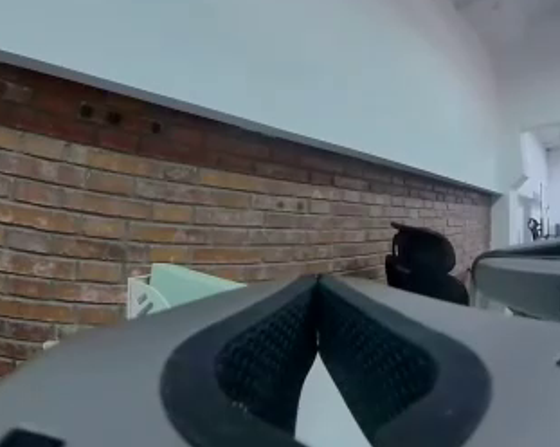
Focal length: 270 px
Which one is less deep in the scene, the folder at column 186, row 287 or the spot at pixel column 94, row 38?
the folder at column 186, row 287
What's the 3D distance the folder at column 186, row 287 to the spot at pixel column 551, row 170?
6.309 m
How much distance separates the camera from the spot at pixel column 397, row 143?
1.128 m
What's the z-distance of the spot at pixel column 359, row 82 from the camera?
0.959 m
Am I right that the spot at pixel column 92, row 312 is closer to the camera than the spot at pixel column 551, row 170, or not?
yes
Which one is deeper in the image, the spot at pixel column 413, row 98 or the spot at pixel column 236, row 74?
the spot at pixel column 413, row 98
How far apart are the spot at pixel column 94, row 38 and the spot at pixel column 397, row 143 in real space, point to point?
1.182 m
How far from the spot at pixel column 359, row 82 is the spot at pixel column 92, row 312?
1.188 m
